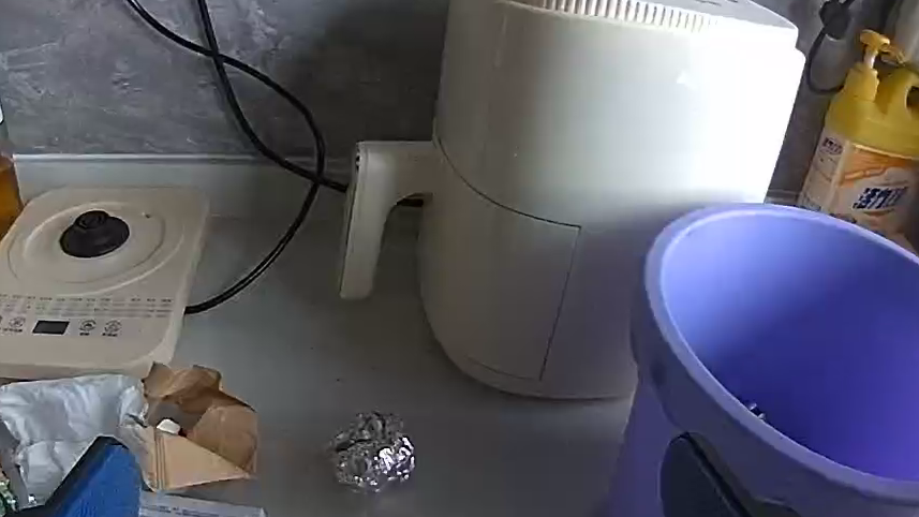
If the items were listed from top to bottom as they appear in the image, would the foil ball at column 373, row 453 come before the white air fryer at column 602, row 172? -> No
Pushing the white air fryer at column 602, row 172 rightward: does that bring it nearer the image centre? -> No
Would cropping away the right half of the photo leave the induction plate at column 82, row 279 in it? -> Yes
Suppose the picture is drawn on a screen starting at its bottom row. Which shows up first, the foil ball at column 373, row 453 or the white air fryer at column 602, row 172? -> The foil ball
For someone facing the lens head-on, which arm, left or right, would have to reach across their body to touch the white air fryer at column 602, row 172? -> Right
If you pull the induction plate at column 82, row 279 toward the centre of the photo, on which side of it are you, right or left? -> Right
